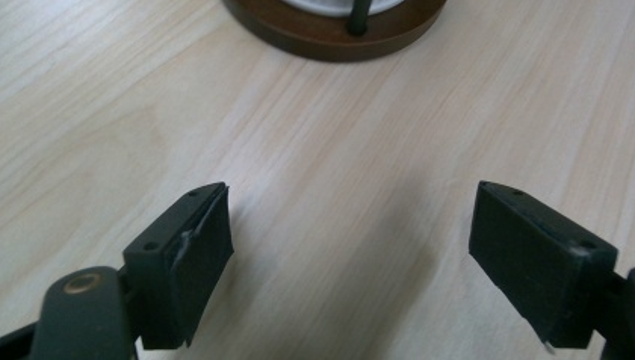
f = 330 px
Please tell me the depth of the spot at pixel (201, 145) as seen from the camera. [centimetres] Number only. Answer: 12
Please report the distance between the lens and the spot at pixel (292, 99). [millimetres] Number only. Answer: 129
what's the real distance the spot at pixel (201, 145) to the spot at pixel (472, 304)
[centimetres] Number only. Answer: 11
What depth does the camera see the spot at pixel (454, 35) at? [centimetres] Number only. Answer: 15
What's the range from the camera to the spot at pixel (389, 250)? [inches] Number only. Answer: 4
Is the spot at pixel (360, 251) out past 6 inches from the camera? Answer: no
